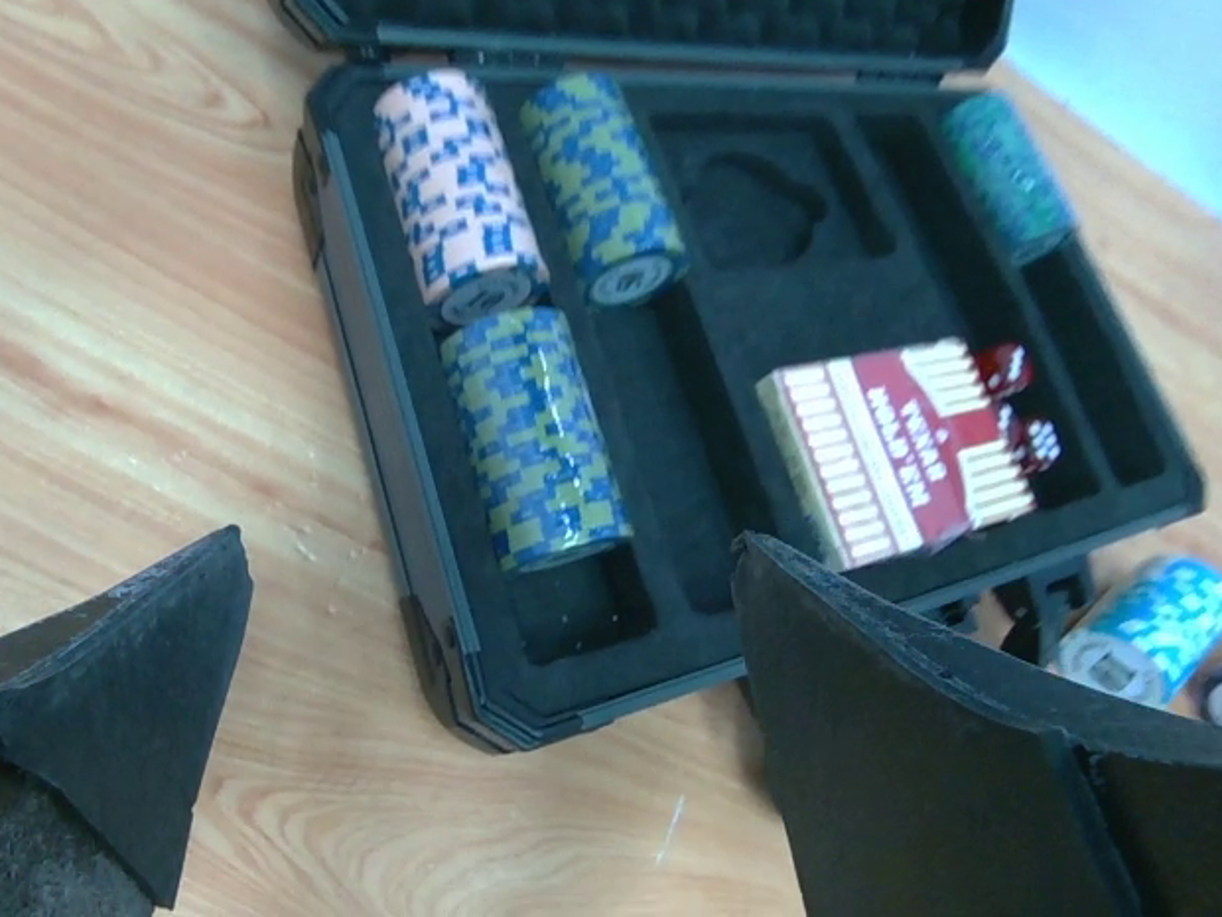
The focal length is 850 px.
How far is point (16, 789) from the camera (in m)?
0.076
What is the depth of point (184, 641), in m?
0.116
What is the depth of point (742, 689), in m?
0.295
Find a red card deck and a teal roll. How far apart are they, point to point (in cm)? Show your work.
Red card deck: pixel (882, 444), depth: about 27.4 cm
Teal roll: pixel (1008, 168), depth: about 35.1 cm
Gap across the image: about 14.6 cm
Depth gap = 35.1 - 27.4 = 7.7 cm
Distance = sqrt(gap across the image^2 + depth gap^2) = sqrt(14.6^2 + 7.7^2) = 16.5 cm
